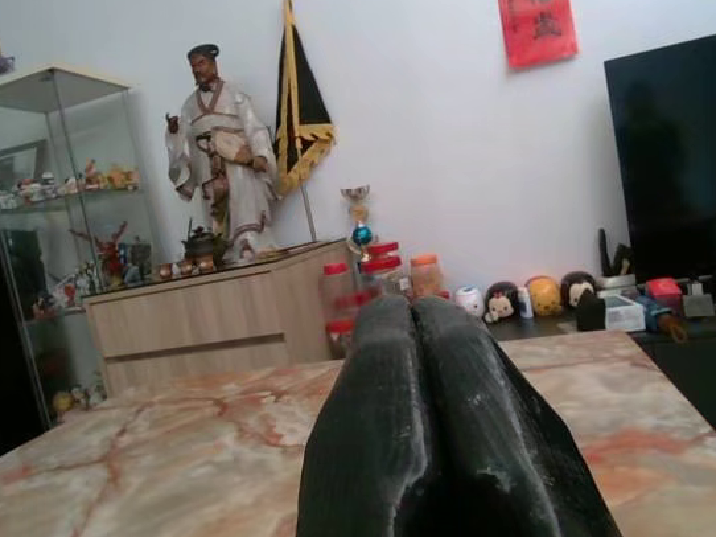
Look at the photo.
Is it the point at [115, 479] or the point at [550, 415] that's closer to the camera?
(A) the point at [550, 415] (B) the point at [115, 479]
A
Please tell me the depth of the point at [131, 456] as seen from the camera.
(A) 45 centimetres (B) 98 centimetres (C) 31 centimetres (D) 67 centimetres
D
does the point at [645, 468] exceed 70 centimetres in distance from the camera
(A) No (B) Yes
A
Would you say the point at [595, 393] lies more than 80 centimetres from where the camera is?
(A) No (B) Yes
A
